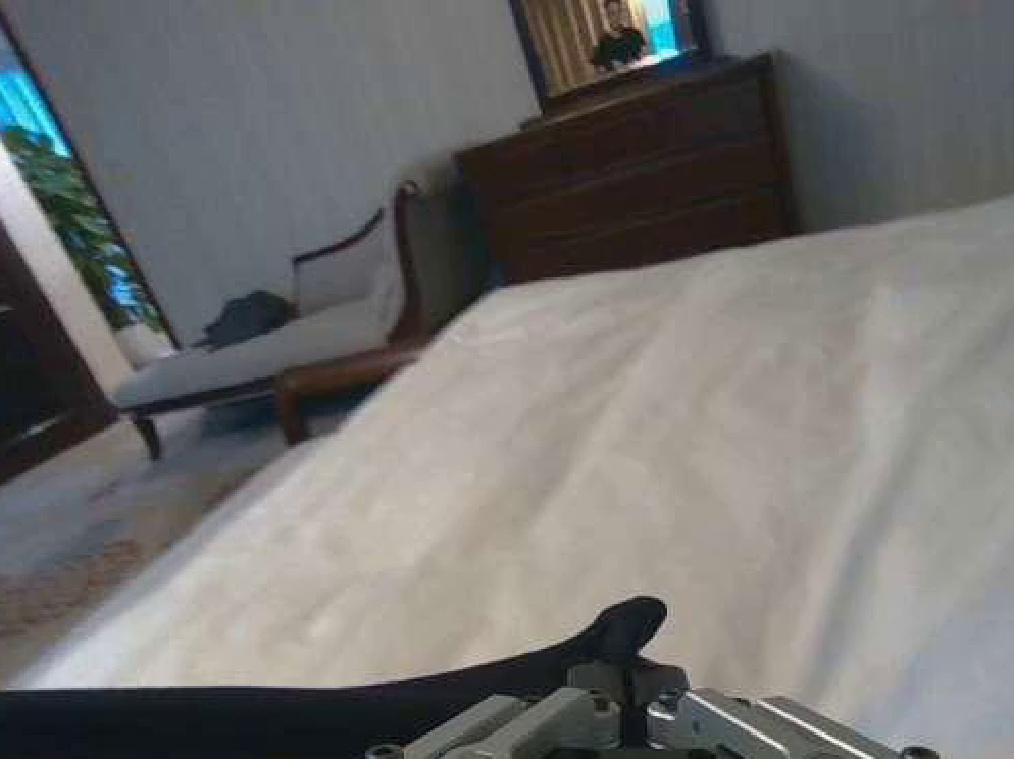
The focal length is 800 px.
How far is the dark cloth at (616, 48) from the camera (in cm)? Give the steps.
True size ≈ 20.4 cm
Opposite edges: (591, 57), (644, 39)
Size in pixels = √((644 - 591)² + (57 - 39)²) = 56 px
Distance = focal length × true size / size in pixels = 800 × 20.4 / 56 = 291.4 cm
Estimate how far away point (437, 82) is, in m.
3.22
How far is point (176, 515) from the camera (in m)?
3.00
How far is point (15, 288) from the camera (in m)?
4.23
